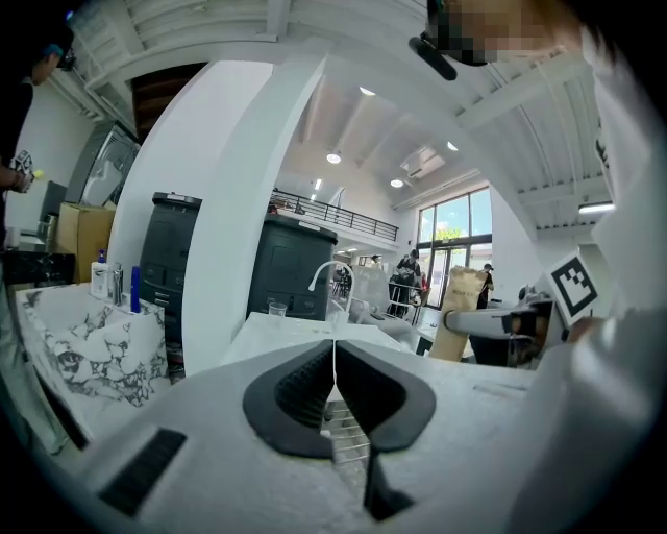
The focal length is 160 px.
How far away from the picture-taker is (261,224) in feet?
2.386

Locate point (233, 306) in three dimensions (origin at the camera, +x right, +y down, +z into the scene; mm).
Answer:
(-372, 163, 515)

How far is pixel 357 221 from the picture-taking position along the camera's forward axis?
652.2 cm

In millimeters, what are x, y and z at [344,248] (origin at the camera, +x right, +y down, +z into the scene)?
(444, -606, 6949)

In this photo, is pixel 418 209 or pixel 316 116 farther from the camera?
pixel 418 209

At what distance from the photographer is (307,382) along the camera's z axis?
0.075m

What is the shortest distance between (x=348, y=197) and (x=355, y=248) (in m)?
2.238

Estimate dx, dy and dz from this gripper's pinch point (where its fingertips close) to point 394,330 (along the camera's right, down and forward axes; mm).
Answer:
(474, 493, 1053)

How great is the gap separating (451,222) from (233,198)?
667.7 centimetres

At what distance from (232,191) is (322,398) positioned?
2.183 ft

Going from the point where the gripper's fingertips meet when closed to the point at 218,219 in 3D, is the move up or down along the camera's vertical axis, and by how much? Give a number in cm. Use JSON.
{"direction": "up", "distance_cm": 21.1}

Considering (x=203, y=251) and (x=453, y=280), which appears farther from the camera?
(x=203, y=251)

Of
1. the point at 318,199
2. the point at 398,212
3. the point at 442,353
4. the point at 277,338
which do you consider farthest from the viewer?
the point at 398,212

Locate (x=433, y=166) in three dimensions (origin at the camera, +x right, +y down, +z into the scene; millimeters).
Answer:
(3583, -3494, 4655)

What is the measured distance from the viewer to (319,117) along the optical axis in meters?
4.010

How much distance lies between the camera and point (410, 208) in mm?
6723

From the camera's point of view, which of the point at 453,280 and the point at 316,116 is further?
the point at 316,116

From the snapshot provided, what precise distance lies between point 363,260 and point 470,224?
179.96 inches

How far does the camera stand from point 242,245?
1.714 feet

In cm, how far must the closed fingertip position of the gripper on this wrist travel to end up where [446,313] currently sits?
14.9

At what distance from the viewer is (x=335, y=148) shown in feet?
16.760

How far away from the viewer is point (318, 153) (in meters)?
5.463

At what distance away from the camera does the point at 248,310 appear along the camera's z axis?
0.779 m

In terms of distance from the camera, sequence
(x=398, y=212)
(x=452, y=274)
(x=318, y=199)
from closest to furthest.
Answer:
1. (x=452, y=274)
2. (x=318, y=199)
3. (x=398, y=212)

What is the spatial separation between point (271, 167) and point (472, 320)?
31.12 inches

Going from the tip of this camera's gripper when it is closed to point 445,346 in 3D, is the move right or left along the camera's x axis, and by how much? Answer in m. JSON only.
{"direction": "right", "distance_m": 0.131}

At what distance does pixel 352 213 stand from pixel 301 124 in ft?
12.648
